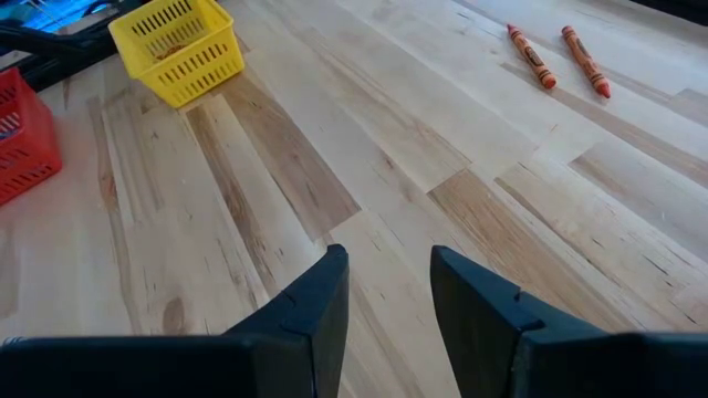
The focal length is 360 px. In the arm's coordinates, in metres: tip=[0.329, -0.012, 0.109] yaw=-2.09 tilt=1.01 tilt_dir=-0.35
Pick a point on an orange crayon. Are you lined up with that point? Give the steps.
Orange crayon: at (601, 83)
Spot straight below the gripper: (432, 352)
Error right in the image: about 0.151 m
Error up in the image: about 0.188 m
Image right, in the arm's axes = (cos(yaw), sin(yaw)) = (cos(-2.09), sin(-2.09)) = (-0.496, -0.868)
Image up, in the arm's axes = (-sin(yaw), cos(yaw)) = (0.868, -0.496)
Move = error right * image right + error up * image up = 0.151 * (-0.496, -0.868) + 0.188 * (0.868, -0.496) = (0.088, -0.224) m
Target = tip + move = (0.329, -0.012) + (0.088, -0.224) = (0.417, -0.236) m
Length of the move = sqrt(0.088^2 + (-0.224)^2) = 0.241 m
Lined up (within 0.02 m)? 0.241 >= 0.02, so no
